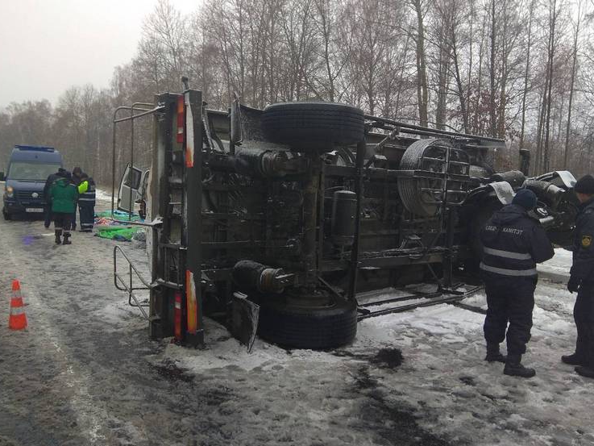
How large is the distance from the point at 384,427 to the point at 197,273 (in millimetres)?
2152

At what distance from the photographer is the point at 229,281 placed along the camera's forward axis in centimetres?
513

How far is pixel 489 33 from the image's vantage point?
61.7 ft

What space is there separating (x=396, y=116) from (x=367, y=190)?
47.5 ft

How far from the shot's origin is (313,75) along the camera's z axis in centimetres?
2242

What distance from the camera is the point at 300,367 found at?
14.1ft

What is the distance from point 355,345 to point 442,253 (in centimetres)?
286

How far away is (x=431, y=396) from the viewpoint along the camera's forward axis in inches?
152

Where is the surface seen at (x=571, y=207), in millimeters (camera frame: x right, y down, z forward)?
(3848, -215, 6916)

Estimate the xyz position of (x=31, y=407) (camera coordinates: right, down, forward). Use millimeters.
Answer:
(-1890, 1315, 3437)

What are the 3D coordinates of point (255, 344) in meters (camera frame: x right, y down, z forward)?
(-0.41, 1.20, 4.79)

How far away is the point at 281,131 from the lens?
4.61 meters

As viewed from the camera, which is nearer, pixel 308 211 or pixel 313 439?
pixel 313 439

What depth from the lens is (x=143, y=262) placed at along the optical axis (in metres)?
9.50

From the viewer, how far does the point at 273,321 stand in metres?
4.79

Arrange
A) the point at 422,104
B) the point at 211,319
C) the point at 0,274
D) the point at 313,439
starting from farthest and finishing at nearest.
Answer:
the point at 422,104 > the point at 0,274 > the point at 211,319 > the point at 313,439

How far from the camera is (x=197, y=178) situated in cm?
444

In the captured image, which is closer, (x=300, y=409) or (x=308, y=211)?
(x=300, y=409)

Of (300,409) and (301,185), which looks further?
(301,185)

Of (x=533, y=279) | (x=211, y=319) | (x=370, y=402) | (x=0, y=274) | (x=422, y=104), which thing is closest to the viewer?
(x=370, y=402)

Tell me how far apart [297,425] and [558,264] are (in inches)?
332

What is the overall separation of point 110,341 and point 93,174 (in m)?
58.5

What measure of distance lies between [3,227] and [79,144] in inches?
2302
